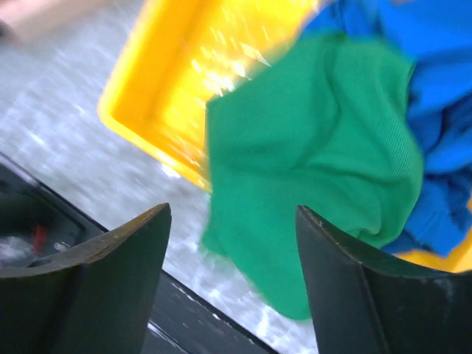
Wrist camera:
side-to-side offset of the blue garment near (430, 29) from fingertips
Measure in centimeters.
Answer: 13.3 centimeters right
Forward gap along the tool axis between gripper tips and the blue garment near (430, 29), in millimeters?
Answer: 121 millimeters
